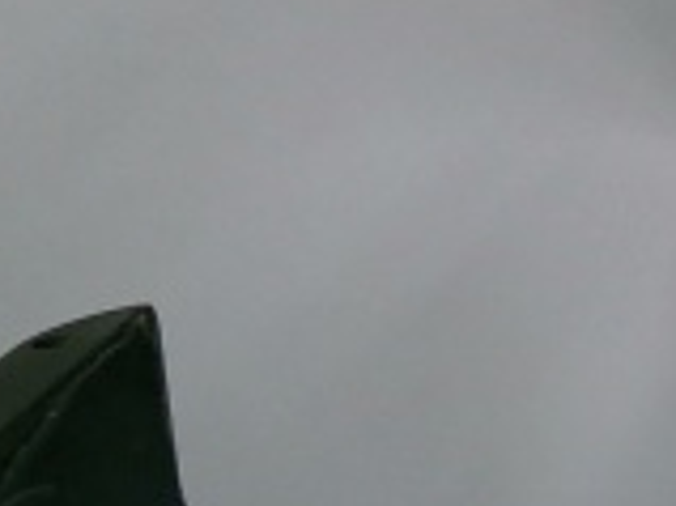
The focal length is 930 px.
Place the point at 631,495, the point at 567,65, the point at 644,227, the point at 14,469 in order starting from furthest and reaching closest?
the point at 567,65, the point at 644,227, the point at 631,495, the point at 14,469

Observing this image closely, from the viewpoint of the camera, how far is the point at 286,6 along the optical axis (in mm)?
247

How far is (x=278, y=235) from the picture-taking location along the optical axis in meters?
0.215

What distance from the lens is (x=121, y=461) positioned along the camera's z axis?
8.8 cm

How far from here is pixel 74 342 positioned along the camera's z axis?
0.088m

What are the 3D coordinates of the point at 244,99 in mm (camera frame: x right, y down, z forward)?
(-21, -37, 234)

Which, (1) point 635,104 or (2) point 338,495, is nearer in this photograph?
(2) point 338,495

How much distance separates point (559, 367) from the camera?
197 millimetres

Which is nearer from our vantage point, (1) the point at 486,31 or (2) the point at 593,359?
(2) the point at 593,359

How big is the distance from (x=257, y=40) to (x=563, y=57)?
0.078 m

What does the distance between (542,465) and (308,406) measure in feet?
0.165

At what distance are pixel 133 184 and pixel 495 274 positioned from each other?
8.5cm

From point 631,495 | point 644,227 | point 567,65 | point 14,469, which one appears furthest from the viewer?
point 567,65

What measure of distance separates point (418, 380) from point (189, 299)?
0.053 metres

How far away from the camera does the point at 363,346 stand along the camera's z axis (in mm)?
202

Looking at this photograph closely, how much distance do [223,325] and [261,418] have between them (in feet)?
0.075

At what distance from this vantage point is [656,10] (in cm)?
24.4

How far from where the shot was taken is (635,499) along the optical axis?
0.599ft

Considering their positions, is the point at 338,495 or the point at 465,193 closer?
the point at 338,495

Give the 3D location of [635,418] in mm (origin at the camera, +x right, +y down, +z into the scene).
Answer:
(64, 36, 191)

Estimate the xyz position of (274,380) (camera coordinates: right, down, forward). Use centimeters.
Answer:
(-1.3, 2.7, 19.9)

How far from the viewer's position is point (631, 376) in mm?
195

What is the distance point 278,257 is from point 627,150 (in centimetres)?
8.9
